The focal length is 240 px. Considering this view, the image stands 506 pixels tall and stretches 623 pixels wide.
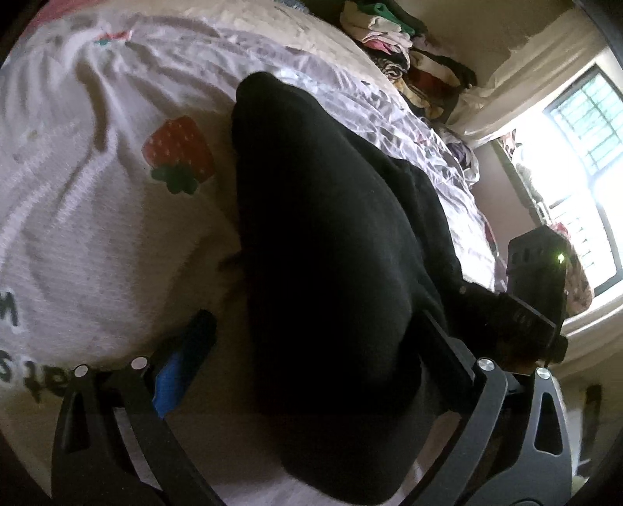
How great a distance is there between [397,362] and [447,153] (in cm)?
57.5

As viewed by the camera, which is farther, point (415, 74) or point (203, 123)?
point (415, 74)

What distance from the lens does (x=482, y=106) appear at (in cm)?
108.3

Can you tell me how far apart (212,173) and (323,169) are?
0.239 ft

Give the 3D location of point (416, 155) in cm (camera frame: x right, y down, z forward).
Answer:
(18.0, -15.7, 35.9)

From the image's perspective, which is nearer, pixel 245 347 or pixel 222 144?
pixel 245 347

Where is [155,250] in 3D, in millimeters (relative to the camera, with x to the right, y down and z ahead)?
(-76, 1, 100)

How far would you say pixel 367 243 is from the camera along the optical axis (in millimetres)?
100

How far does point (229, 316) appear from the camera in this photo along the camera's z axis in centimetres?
10.9

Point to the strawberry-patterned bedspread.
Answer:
(97, 241)

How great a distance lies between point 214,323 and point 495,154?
6.320 feet

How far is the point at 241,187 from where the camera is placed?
13.1cm

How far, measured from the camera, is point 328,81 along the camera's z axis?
12.20 inches

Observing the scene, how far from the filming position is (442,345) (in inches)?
3.06

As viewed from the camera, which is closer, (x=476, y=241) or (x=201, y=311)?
(x=201, y=311)

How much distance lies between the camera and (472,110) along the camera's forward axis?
1148mm

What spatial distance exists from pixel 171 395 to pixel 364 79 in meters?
0.711

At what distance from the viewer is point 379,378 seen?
0.276 feet
